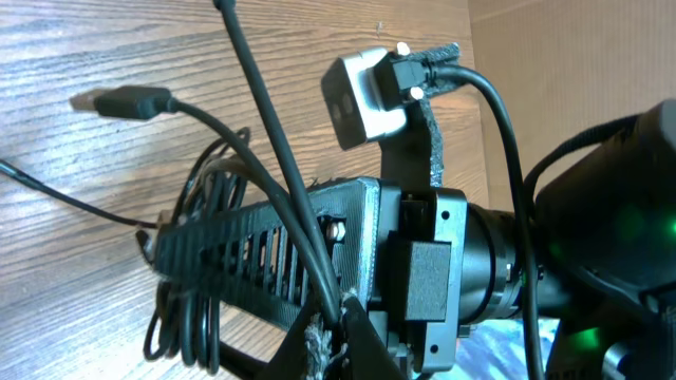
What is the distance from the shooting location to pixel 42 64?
0.25 meters

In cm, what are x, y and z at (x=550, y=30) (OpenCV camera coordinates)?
(41.6, -31.6, 66.8)

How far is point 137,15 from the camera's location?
29.5 centimetres

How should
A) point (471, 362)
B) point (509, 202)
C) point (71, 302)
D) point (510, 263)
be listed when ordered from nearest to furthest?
point (510, 263)
point (71, 302)
point (509, 202)
point (471, 362)

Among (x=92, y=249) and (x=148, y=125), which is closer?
(x=92, y=249)

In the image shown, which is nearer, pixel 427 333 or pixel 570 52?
pixel 427 333

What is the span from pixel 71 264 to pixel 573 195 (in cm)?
33.5

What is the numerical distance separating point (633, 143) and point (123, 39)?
35.0 cm

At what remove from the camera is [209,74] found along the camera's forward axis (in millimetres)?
341

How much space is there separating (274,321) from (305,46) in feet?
1.25

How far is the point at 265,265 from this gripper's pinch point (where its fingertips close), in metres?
0.04

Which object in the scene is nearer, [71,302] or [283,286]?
[283,286]

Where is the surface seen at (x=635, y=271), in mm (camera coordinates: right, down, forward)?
(115, 31, 131)

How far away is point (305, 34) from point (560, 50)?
0.54 meters

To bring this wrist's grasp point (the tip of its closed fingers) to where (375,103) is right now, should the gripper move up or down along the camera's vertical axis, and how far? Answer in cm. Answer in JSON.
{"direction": "up", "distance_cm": 7.2}

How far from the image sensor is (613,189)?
125 millimetres

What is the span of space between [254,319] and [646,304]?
1.129ft

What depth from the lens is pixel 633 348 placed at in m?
0.15

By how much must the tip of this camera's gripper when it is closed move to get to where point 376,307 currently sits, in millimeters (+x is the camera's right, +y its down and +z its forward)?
(15, 9, 31)

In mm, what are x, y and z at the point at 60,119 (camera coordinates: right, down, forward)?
(-212, -54, 259)

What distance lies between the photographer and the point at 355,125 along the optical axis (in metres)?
0.16

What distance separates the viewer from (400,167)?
0.17 metres

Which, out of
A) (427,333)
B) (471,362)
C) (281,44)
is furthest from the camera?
(471,362)

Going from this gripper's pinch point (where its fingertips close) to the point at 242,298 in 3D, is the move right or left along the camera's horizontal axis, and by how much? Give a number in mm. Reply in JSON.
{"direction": "left", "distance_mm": 34}

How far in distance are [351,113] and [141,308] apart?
0.27m

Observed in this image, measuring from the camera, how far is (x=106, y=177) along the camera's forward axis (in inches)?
11.04

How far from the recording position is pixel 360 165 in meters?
0.51
